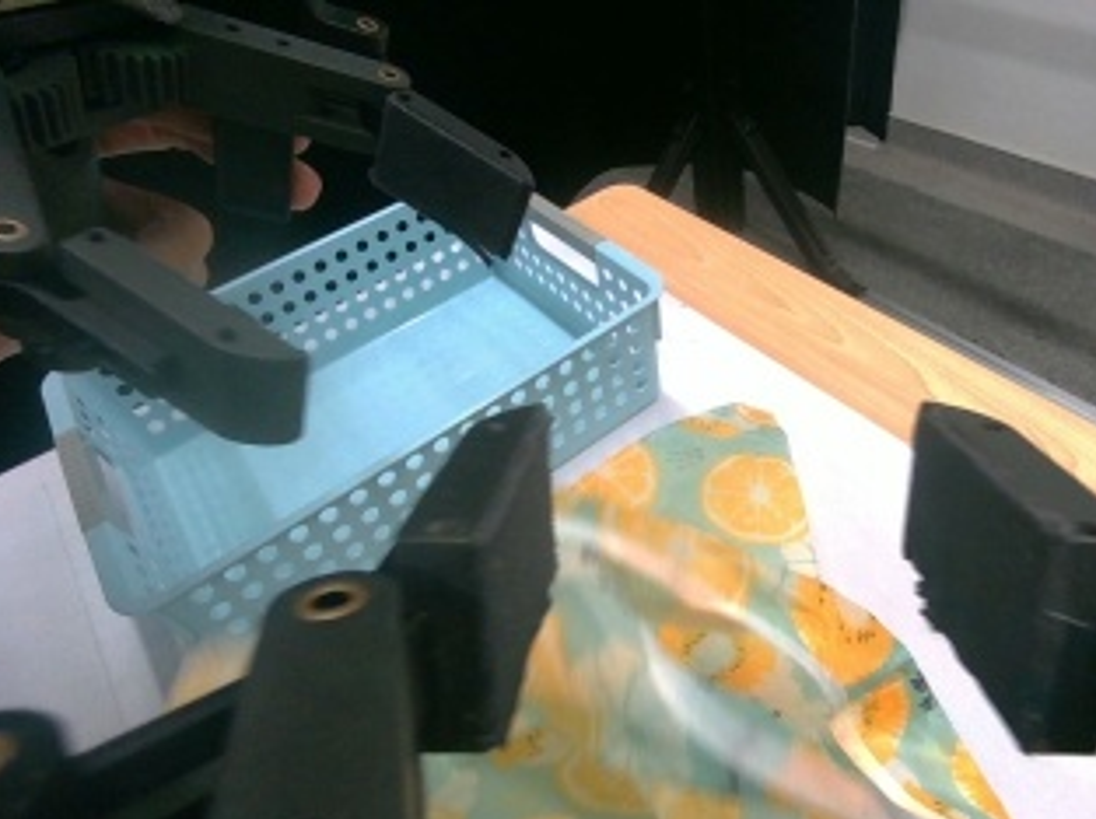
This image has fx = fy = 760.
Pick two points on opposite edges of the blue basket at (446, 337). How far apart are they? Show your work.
Real size ~ 29.3 cm
Edges: (90, 535), (625, 252)
Size in pixels = sqrt((625 - 90)**2 + (535 - 252)**2) = 605 px
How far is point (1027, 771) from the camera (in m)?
0.30
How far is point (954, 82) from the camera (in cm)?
166.4
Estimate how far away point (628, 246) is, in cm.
62.0
